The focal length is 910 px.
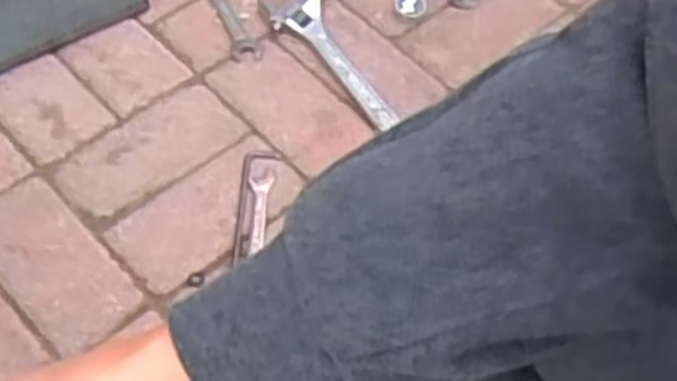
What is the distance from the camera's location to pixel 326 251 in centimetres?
32.5

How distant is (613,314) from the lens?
1.040 feet

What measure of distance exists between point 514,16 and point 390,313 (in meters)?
0.793

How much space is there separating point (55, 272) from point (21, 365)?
0.090 m

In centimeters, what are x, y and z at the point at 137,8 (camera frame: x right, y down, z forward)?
(-22.1, -20.1, 101.3)

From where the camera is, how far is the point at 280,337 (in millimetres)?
326

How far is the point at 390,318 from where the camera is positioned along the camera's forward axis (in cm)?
31.5

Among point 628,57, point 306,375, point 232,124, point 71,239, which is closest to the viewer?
point 628,57

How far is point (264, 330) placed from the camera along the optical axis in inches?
12.84

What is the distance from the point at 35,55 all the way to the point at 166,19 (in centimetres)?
14.7

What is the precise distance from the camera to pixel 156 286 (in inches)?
32.99

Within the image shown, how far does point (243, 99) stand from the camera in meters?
0.963

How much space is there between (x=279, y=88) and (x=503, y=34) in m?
0.266

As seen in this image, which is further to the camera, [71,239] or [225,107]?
[225,107]

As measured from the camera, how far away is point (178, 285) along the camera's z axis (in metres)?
0.837

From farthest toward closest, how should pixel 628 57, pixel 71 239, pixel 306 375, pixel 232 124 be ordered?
pixel 232 124, pixel 71 239, pixel 306 375, pixel 628 57

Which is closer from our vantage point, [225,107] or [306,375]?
[306,375]

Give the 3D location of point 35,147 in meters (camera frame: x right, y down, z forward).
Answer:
(-0.302, -0.042, 0.907)

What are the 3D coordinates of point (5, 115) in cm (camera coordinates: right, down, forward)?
(-33.6, -7.5, 92.0)

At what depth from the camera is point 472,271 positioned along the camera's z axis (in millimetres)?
319

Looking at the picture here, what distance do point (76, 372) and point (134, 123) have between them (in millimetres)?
617

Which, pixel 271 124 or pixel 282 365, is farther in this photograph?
pixel 271 124

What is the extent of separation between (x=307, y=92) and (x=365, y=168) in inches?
25.08
